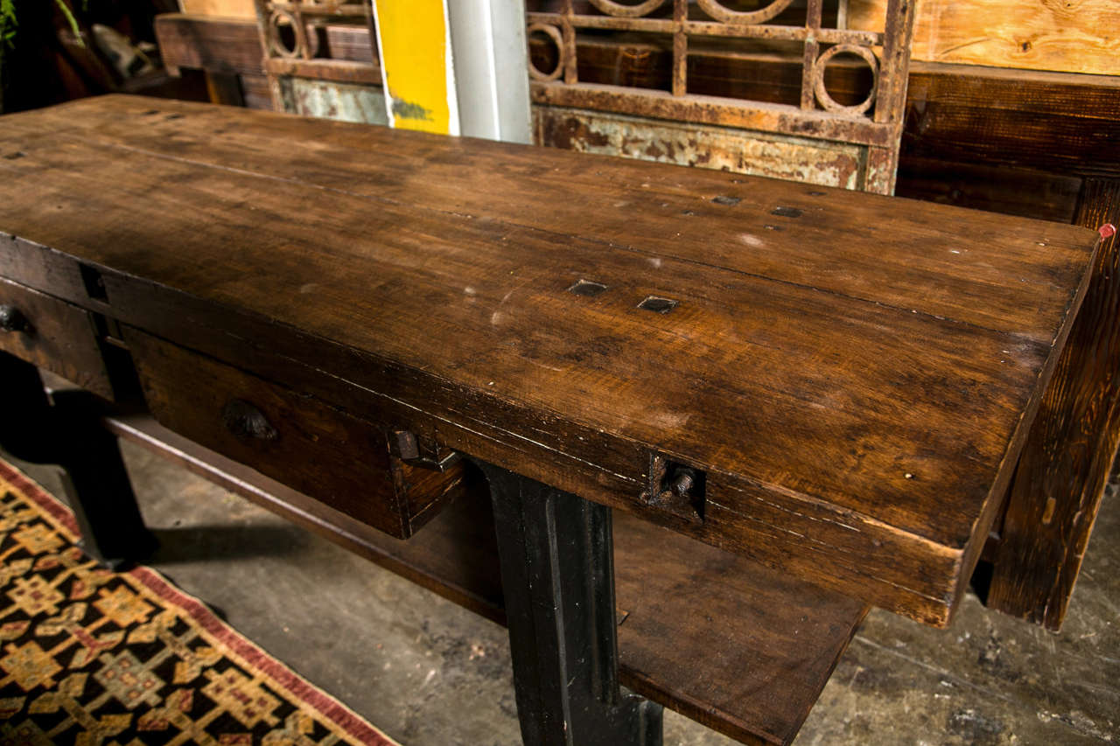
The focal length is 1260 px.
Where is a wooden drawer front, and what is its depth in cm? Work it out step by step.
Pixel: (289, 435)
Edges: (124, 335), (437, 510)
Span in pixels = √((437 - 124)² + (510 - 335)²) = 359 px
Physical span ≈ 48.9 cm
Depth = focal length · physical span / span in pixels = 1260 · 48.9 / 359 = 171.6 cm
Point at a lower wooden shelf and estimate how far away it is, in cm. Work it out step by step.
Pixel: (660, 577)
Edges: (105, 420), (833, 666)
Span in pixels = √((833 - 105)² + (666 - 420)²) = 768 px
Physical span ≈ 111.9 cm
Depth = focal length · physical span / span in pixels = 1260 · 111.9 / 768 = 183.6 cm
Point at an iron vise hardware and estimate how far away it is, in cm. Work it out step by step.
Pixel: (675, 487)
Edges: (650, 463), (703, 513)
Span in pixels = √((703 - 650)² + (513 - 463)²) = 73 px
Physical span ≈ 7.7 cm
Depth = focal length · physical span / span in pixels = 1260 · 7.7 / 73 = 132.9 cm
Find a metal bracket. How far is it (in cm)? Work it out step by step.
Pixel: (421, 451)
Edges: (388, 440), (457, 462)
Span in pixels = √((457 - 388)² + (462 - 440)²) = 72 px
Physical span ≈ 9.2 cm
Depth = focal length · physical span / span in pixels = 1260 · 9.2 / 72 = 161.0 cm
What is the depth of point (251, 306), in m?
1.639
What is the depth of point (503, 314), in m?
1.585
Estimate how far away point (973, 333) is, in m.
1.466
